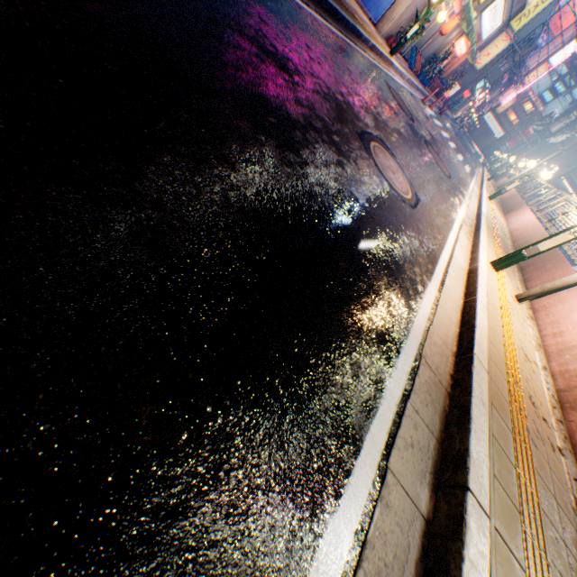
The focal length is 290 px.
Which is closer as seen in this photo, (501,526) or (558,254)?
(501,526)

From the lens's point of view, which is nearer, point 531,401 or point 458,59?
point 531,401

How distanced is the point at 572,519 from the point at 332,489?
9.30ft

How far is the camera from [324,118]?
134 inches

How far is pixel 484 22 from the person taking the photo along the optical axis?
18.2 m

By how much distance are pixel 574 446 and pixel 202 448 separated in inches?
179

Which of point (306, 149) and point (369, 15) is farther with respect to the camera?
point (369, 15)

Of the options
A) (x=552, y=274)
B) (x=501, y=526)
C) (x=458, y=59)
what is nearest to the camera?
(x=501, y=526)

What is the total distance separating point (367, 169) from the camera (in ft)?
12.0

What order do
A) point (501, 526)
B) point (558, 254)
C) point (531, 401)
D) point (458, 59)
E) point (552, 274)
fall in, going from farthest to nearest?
point (458, 59)
point (558, 254)
point (552, 274)
point (531, 401)
point (501, 526)

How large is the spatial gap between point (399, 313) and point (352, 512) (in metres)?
1.59

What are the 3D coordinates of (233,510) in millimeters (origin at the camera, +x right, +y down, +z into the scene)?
(-189, 757, 982)

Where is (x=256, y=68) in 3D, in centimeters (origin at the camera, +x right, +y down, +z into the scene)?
(-30, -207, 272)

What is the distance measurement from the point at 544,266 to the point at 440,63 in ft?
59.1

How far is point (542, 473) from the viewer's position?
2506 millimetres

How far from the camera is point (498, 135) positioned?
66812mm

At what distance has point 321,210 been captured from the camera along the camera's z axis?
7.74 ft

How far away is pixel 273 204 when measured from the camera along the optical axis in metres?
1.94

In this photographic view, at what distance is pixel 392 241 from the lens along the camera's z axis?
10.4 feet

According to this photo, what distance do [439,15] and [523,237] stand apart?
8394 mm

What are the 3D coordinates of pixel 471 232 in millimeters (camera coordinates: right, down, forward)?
(4440, -1370, 7016)

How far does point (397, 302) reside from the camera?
2.56 meters

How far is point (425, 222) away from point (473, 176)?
54.3 feet
